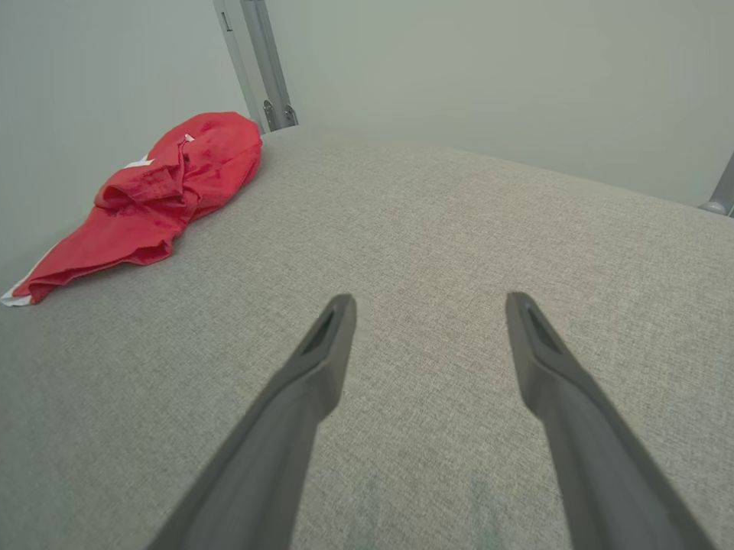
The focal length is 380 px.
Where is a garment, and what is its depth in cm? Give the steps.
Position in the image: (150, 198)
Endpoints: (102, 184), (168, 256)
Apparent size = sqrt((168 - 102)**2 + (256 - 184)**2) = 98 px
Physical size ~ 7.9 cm
Depth = focal length * physical size / apparent size = 380 * 7.9 / 98 = 30.6 cm
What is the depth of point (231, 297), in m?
0.268
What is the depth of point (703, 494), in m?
0.157
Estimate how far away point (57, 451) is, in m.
0.207
